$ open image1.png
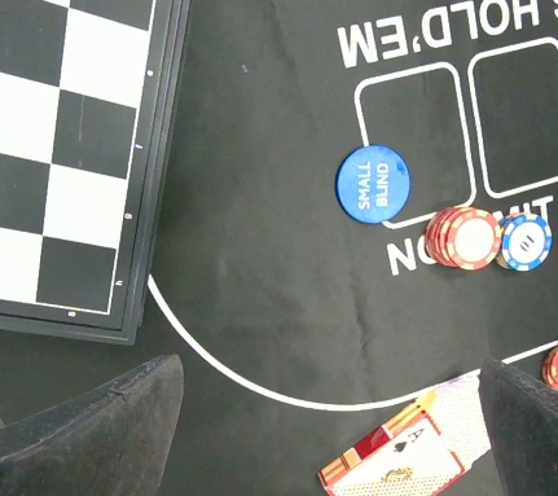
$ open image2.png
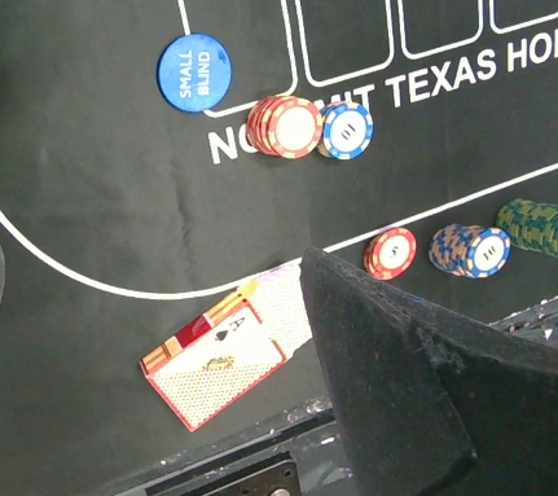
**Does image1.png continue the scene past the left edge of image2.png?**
Yes

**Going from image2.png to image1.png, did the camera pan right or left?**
Left

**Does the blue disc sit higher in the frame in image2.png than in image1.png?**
Yes

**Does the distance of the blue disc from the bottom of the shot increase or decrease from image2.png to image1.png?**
Decrease

